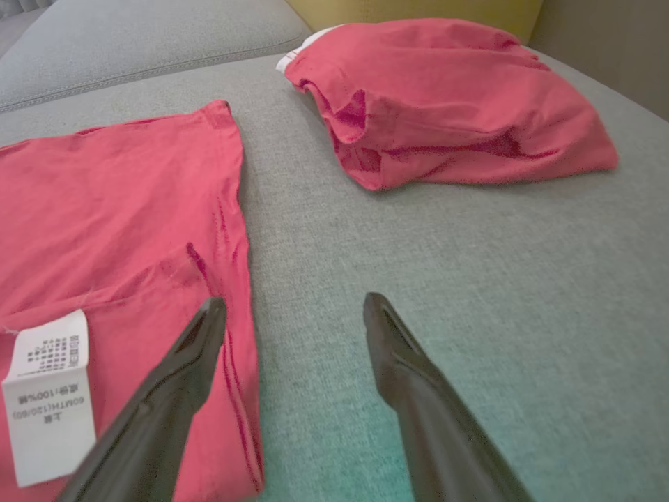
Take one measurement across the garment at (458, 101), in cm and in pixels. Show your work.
Actual span ≈ 15.1 cm
Edge pixels: (318, 108), (580, 95)
Span in the image = √((580 − 318)² + (108 − 95)²) = 262 px
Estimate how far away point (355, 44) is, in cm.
19.8
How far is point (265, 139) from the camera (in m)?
0.22
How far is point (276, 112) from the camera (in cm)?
24.5
